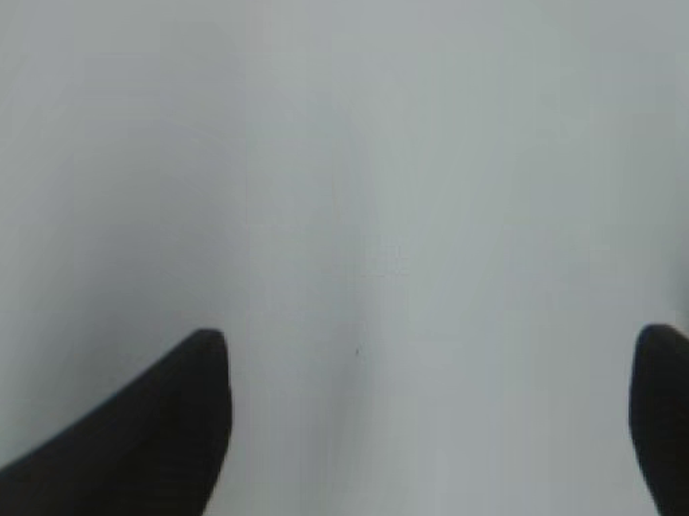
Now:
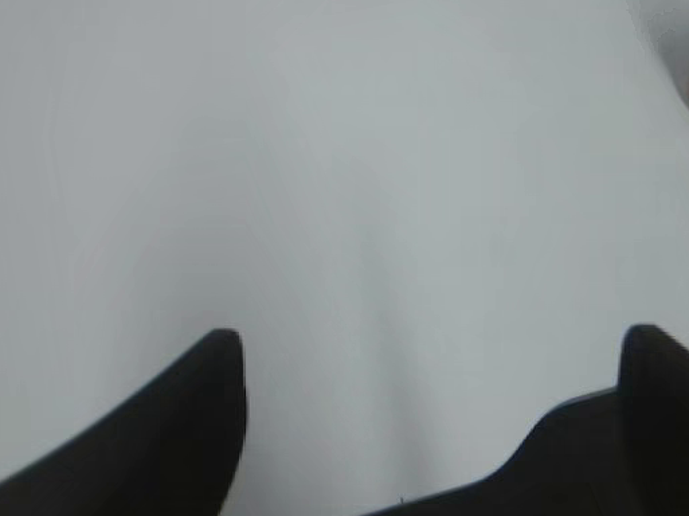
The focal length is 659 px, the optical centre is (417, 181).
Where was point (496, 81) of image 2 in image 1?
[470, 365]
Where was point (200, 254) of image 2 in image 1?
out of view
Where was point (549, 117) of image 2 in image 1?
[532, 441]
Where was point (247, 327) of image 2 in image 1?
out of view
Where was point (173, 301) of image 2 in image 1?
out of view
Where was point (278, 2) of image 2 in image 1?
[195, 177]
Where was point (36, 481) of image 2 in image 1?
on the gripper
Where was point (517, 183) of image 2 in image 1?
out of view
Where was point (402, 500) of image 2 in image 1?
out of view
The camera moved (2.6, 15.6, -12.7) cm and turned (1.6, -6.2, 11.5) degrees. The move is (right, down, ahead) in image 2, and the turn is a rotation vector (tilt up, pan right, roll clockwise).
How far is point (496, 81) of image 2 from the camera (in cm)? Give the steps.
In image 1: (470, 365)
Lens distortion: small
Corrected for the turn = (470, 365) rotated by (-1.6, 6.2, -11.5) degrees = (582, 366)
Parallax in y = 366 - 81 = 285 px
Pixels from centre = 366 - 181 = 185 px
Depth = (focal length * move down - pixels from centre * move ahead) / parallax = (659 * 15.6 - 185 * (-12.7)) / 285 = (10280.4 - (-2349.5)) / 285 = 12629.9 / 285 = 44.3 cm
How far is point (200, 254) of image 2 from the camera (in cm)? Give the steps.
In image 1: out of view, so can't triangulate
Depth: about 37.5 cm
